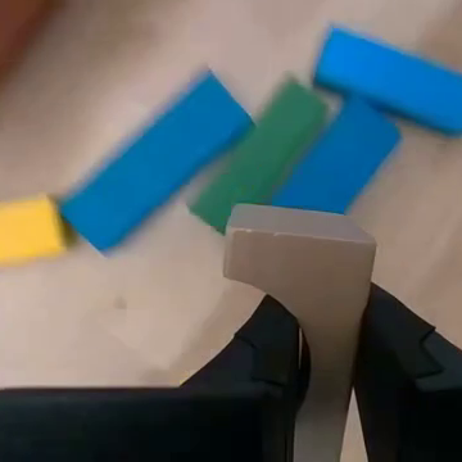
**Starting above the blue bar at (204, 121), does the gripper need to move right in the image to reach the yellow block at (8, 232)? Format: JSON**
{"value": "no"}

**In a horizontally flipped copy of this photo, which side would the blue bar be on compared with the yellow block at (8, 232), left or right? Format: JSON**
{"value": "left"}

